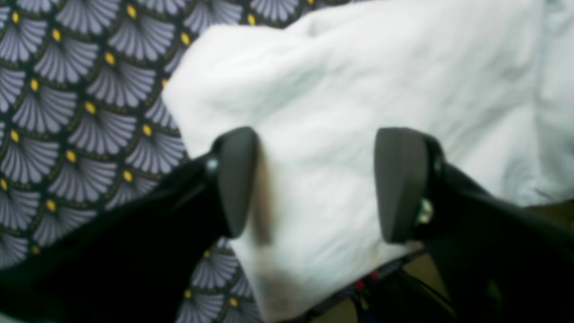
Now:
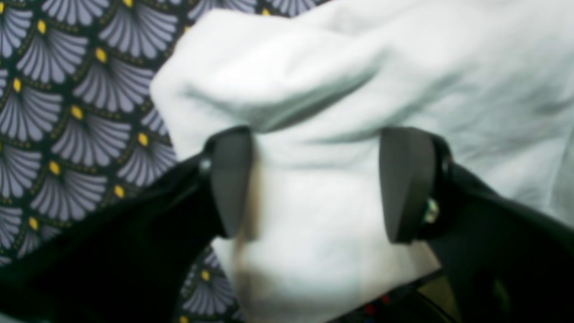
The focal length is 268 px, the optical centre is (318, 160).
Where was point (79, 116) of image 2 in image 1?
[92, 111]
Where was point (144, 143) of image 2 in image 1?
[148, 134]
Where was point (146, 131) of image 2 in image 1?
[150, 123]
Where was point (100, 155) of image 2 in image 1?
[110, 144]
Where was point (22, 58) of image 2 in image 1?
[39, 62]
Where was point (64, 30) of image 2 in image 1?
[77, 38]
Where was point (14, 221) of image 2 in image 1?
[31, 204]
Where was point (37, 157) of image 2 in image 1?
[55, 147]
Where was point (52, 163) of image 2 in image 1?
[69, 152]
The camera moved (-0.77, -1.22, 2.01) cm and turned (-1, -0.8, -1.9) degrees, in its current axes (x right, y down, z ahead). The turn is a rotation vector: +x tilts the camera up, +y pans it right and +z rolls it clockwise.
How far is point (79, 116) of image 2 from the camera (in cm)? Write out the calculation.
Match in image 1: (92, 111)
Lens distortion: small
With the camera's turn undone = (92, 111) rotated by (1, 0.8, 1.9) degrees = (99, 99)
Parallax in x = 99 - 79 = 20 px
Pixels from centre = 99 - 318 = -219 px
Depth = (focal length * move right - pixels from centre * move ahead) / parallax = (268 * (-0.77) - (-219) * 2.01) / 20 = (-206.36 - (-440.19)) / 20 = 233.83 / 20 = 11.7 cm
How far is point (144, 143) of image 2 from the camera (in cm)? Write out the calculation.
Match in image 1: (148, 134)
Lens distortion: small
With the camera's turn undone = (148, 134) rotated by (1, 0.8, 1.9) degrees = (154, 124)
Parallax in y = 124 - 143 = -19 px
Pixels from centre = 124 - 160 = -36 px
Depth = (focal length * move down - pixels from centre * move ahead) / parallax = (268 * (-1.22) - (-36) * 2.01) / (-19) = (-326.96 - (-72.36)) / (-19) = -254.6 / (-19) = 13.4 cm
